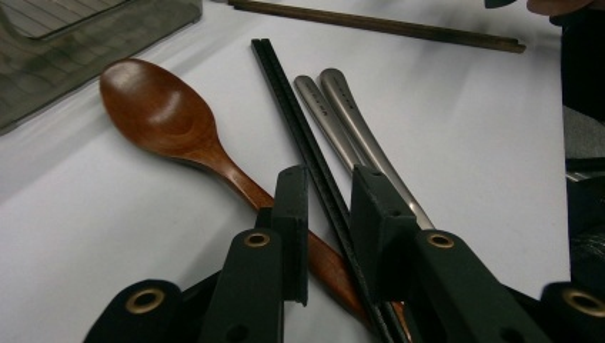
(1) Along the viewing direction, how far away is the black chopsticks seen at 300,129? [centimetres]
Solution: 16.4 centimetres
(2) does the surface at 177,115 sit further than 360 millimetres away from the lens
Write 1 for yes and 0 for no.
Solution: 0
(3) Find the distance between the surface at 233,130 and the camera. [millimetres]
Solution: 164 millimetres
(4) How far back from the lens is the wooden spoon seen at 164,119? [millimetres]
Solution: 144 millimetres
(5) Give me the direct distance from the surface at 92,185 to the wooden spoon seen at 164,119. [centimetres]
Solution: 4.2 centimetres
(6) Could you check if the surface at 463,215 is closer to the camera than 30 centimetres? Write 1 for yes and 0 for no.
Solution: 1
